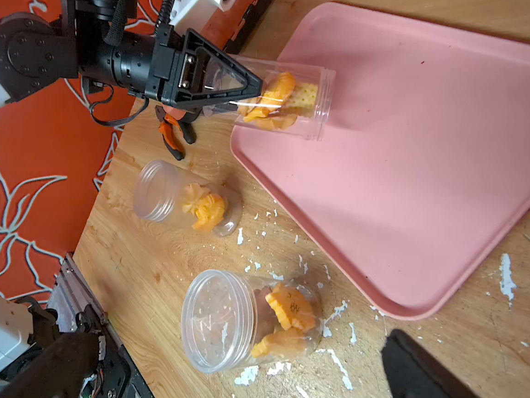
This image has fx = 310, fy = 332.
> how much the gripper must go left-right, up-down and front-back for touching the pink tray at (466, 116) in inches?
right by 7.5; up by 0.4; forward by 7.5
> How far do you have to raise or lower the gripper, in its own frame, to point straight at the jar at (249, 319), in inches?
down by 3.6
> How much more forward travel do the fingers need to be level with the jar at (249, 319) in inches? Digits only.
3.4
